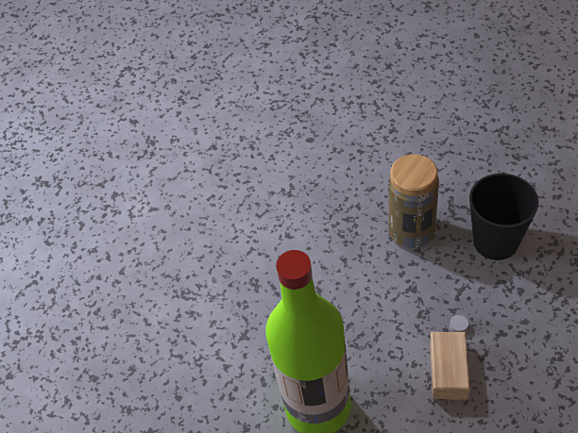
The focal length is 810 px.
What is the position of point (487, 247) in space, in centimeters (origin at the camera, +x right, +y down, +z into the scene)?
(24.8, 3.9, 100.2)

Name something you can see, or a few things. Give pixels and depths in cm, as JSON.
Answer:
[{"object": "bottle", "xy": [308, 351], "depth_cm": 75.4}, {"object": "cap", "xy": [458, 324], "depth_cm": 96.4}, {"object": "jar", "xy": [413, 200], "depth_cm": 96.1}, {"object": "cup", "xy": [503, 208], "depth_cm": 103.0}]

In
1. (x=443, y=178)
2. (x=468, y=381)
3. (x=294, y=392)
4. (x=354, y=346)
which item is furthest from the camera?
(x=443, y=178)

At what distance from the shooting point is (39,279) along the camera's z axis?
1077 millimetres

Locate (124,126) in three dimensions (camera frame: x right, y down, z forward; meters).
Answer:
(-0.250, -0.136, 1.229)

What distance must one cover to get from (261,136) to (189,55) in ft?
0.729

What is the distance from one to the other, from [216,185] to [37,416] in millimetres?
387

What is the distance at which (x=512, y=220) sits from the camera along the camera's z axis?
3.390 feet

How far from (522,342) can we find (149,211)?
0.526 metres

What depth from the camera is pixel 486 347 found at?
954mm

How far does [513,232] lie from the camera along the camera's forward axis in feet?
3.143

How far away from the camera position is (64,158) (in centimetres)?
120.3

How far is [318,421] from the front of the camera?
873 mm

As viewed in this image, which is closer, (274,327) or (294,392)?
(274,327)

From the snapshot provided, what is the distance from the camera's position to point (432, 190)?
0.964 metres

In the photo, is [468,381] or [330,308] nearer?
[330,308]

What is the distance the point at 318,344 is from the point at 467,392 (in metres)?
0.241

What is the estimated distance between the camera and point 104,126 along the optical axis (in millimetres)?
1233
